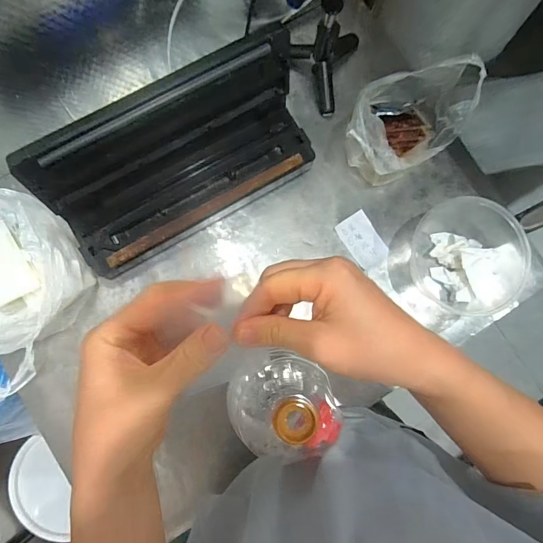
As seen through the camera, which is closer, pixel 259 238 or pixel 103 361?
pixel 103 361

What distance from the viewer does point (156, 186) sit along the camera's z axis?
22.61 inches

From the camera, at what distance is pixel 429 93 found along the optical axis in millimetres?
612

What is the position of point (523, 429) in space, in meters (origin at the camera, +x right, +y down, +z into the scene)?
(0.183, 0.116, 0.259)

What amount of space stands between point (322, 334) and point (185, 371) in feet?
0.278

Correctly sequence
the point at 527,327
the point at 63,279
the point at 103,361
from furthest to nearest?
1. the point at 527,327
2. the point at 63,279
3. the point at 103,361

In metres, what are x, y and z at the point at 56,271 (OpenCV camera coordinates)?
(-0.278, 0.002, 0.473)

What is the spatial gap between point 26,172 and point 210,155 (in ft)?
0.816

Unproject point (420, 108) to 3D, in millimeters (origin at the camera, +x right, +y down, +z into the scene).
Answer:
(236, -254, 631)

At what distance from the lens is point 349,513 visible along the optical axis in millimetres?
240

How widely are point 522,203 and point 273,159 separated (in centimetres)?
60.5

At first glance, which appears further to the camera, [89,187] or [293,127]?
[293,127]

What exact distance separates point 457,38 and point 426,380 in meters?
0.738

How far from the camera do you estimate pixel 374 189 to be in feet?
2.035

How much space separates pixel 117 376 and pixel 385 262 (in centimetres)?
48.1

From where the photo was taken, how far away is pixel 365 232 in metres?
0.605

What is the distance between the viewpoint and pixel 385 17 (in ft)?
2.387

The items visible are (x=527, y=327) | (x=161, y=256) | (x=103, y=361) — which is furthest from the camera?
(x=527, y=327)

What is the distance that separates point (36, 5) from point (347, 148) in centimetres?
53.5

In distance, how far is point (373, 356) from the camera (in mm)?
218

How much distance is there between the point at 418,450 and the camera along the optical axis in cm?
34.9

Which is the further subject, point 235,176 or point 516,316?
point 516,316

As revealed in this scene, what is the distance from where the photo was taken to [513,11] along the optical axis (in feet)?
2.440
